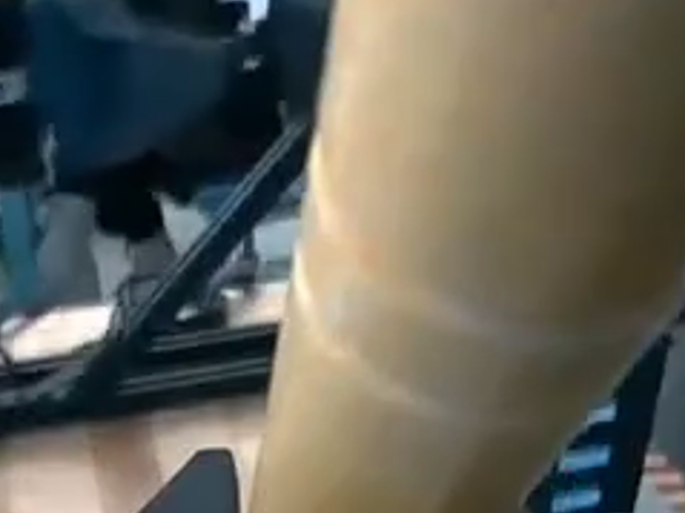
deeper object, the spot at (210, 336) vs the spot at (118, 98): the spot at (210, 336)
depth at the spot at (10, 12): 30.6 centimeters
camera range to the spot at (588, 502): 84.1 centimeters
